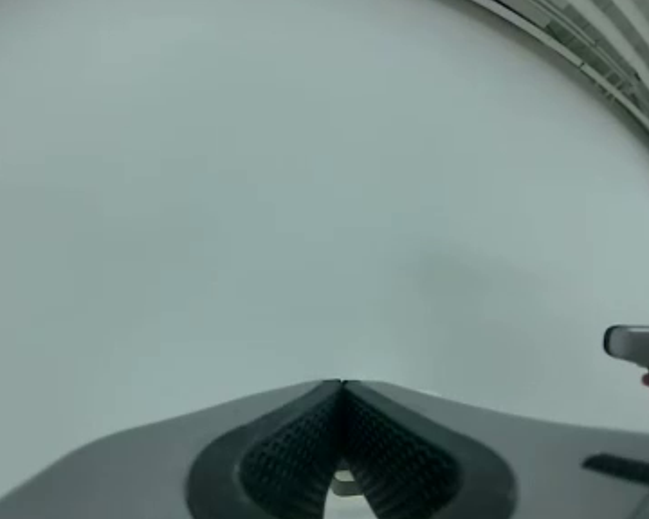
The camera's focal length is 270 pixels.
Give the depth of the surface at (289, 42) relative to the camera.
~50.4 cm

What's the z-distance of the surface at (211, 2) from the camera?
~49.3 cm

depth from camera for the surface at (253, 107)
~44.3 cm

If you stretched a string from the surface at (406, 202) straight to the surface at (253, 107), how long would it be?
~32.8 cm

Is the surface at (525, 181) farther from the camera than the surface at (406, 202), or is it the other way around?
the surface at (525, 181)

Compute the depth of the surface at (447, 294) in camera coordinates.
~44.0 cm

Work out how far the surface at (141, 42) is from the camera's viewpoint.
~42.8 cm

Distance between the surface at (289, 42) and the surface at (447, 294) please
~62.6 cm

